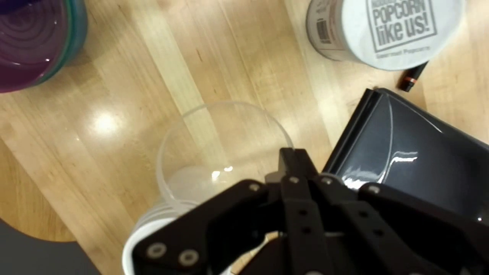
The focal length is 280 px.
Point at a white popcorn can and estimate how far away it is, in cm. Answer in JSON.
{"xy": [401, 26], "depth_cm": 18.2}
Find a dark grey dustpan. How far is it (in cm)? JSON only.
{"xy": [412, 160], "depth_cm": 30.4}
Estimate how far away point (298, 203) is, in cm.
10.1
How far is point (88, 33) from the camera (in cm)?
25.8
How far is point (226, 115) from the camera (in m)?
0.288
